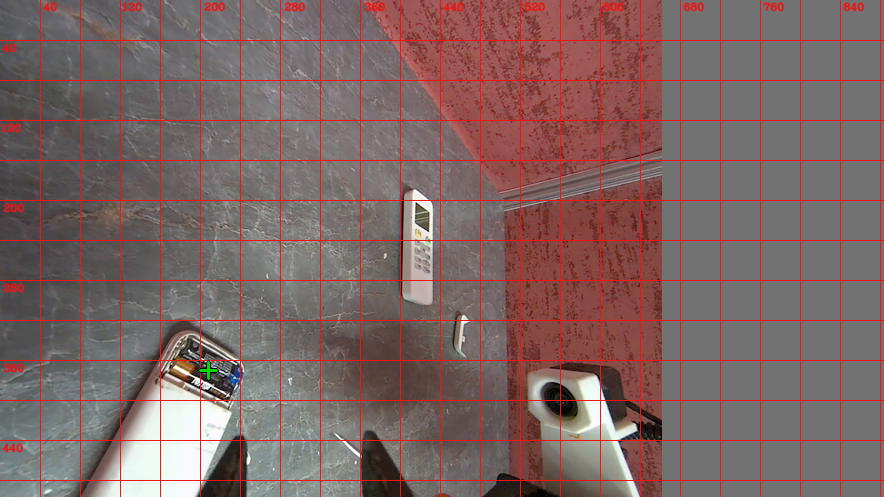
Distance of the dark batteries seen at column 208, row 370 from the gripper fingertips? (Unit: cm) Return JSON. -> {"estimate_cm": 11.3}
